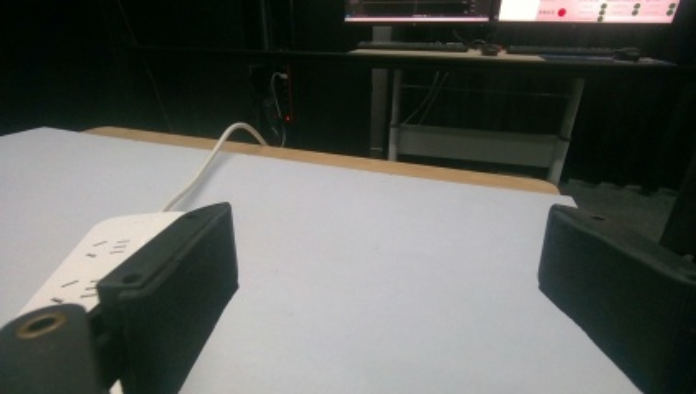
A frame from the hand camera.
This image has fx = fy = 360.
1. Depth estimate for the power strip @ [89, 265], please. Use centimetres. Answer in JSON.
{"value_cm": 21.9}
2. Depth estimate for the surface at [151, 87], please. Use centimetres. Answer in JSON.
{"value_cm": 141.6}
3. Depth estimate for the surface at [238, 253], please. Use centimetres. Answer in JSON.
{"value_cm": 28.7}
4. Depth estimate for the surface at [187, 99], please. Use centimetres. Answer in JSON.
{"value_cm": 153.3}
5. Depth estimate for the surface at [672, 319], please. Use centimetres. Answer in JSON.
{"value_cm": 6.2}
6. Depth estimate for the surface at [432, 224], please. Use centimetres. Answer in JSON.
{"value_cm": 33.7}
